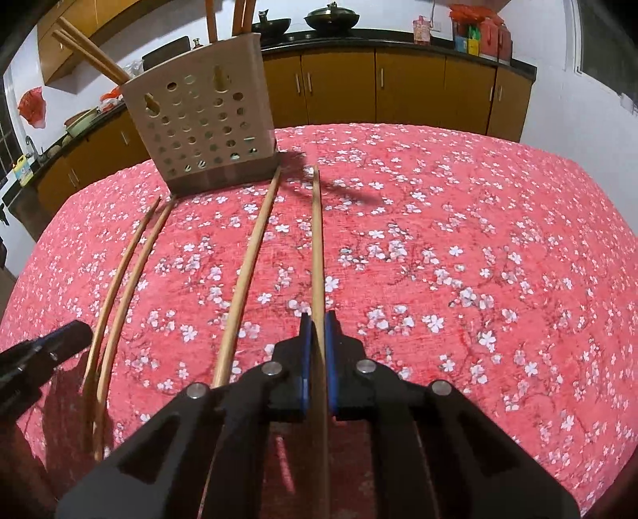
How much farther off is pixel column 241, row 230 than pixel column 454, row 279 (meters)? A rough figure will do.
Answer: approximately 0.05m
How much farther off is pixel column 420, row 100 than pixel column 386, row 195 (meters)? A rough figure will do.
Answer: approximately 0.89m
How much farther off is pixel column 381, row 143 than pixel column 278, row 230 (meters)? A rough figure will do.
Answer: approximately 0.09m
